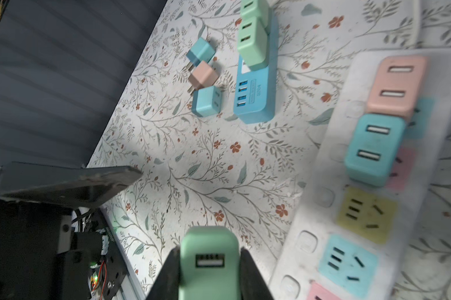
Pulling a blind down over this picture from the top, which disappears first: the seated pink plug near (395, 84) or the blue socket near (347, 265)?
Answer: the seated pink plug
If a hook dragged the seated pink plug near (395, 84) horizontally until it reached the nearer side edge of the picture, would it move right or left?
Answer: right
